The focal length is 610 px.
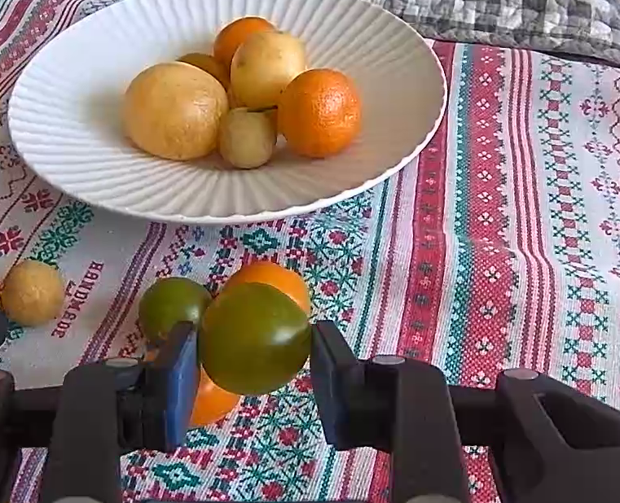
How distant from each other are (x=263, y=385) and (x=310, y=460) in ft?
0.224

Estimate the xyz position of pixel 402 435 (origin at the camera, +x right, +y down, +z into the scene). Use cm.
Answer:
(1.3, 2.5, 7.8)

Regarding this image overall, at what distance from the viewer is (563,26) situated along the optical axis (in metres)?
0.335

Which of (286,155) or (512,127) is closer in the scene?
(286,155)

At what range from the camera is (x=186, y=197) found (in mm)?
237

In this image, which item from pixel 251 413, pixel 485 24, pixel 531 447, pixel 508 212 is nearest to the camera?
pixel 531 447

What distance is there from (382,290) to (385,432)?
0.138m

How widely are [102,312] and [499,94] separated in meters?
0.236

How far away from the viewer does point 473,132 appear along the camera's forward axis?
1.013 feet

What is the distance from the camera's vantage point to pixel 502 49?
34.0 cm

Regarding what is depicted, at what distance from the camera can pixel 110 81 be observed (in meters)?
0.303

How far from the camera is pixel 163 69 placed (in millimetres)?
265

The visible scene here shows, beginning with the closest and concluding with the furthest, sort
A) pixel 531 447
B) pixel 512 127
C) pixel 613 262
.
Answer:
pixel 531 447, pixel 613 262, pixel 512 127

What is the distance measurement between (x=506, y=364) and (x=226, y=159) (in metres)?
0.151

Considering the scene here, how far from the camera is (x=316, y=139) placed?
25.2cm

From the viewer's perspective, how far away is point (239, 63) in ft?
0.891

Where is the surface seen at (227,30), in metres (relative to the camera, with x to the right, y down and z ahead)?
(-0.043, -0.119, 0.309)

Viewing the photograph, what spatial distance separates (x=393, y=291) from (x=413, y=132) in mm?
69

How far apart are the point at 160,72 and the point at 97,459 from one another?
22.8cm

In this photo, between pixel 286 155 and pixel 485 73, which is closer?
pixel 286 155

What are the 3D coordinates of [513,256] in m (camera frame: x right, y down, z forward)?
(0.084, 0.003, 0.241)

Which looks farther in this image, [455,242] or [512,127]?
[512,127]

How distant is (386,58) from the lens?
305 millimetres
